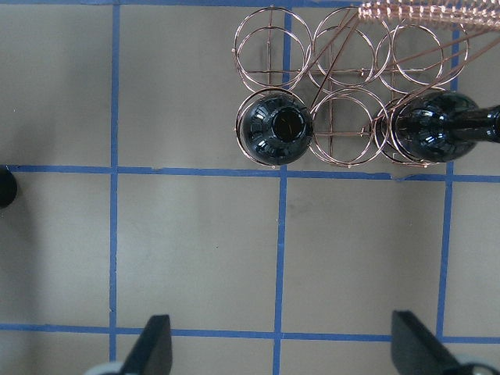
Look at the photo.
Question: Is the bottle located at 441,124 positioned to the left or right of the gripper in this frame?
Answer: Right.

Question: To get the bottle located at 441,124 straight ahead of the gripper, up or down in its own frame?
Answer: Up.

